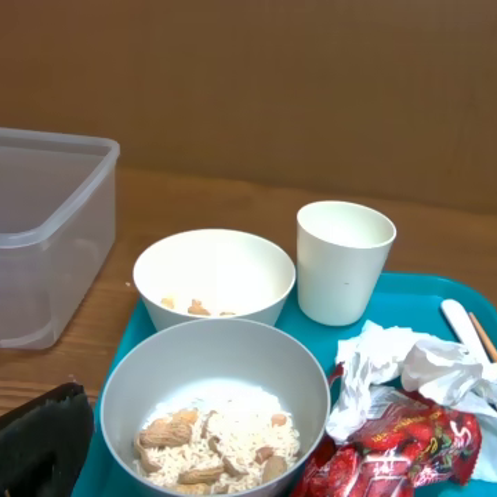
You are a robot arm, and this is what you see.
> Which vertical edge of the picture, right or left, is nearest to the crinkled red wrapper? Answer in JSON.
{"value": "right"}
> To centre the crinkled red wrapper in the next shot, should the wrist yaw left or right? Answer in JSON.
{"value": "right"}
